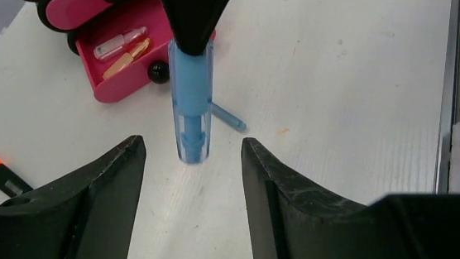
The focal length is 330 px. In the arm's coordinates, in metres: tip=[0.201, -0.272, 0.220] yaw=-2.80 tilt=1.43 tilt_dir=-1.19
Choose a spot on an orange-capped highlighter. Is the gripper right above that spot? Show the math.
Orange-capped highlighter: at (0, 175)
Spot straight below the gripper: (261, 228)
Gap right in the image: about -0.339 m
Gap up in the image: about 0.081 m
Image right, in the arm's axes = (cos(yaw), sin(yaw)) = (cos(-2.80), sin(-2.80)) = (-0.942, -0.335)
Image up, in the arm's axes = (-sin(yaw), cos(yaw)) = (0.335, -0.942)
Move = gap right * image right + gap up * image up = -0.339 * (-0.942, -0.335) + 0.081 * (0.335, -0.942) = (0.346, 0.037) m
New position = tip + move = (0.201, -0.272) + (0.346, 0.037) = (0.547, -0.235) m
Length of the move = sqrt(0.346^2 + 0.037^2) = 0.348 m
Lined up (within 0.02 m)? 0.348 >= 0.02, so no
